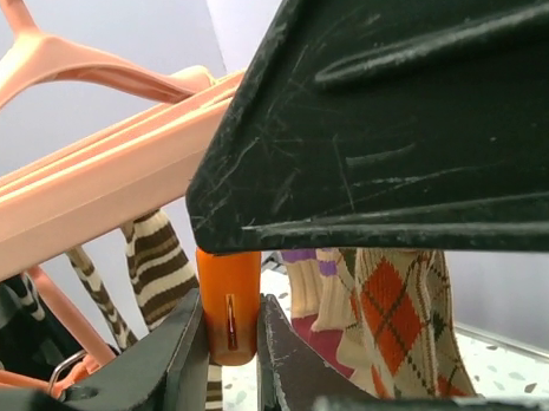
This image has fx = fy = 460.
- estimated depth of the surface at [459, 128] (cm): 5.7
- camera-to-surface at [273, 46] distance (cm): 6.6
- camera depth of the surface at [168, 393] (cm): 8.4
- the surface at [54, 235] distance from viewpoint (cm): 10.1
- depth of the surface at [367, 82] (cm): 6.1
- the surface at [202, 134] camera distance (cm): 11.2
- range the surface at [459, 128] to the surface at [273, 46] (cm): 2.8
- distance the surface at [367, 82] to the surface at [54, 235] (cm): 7.6
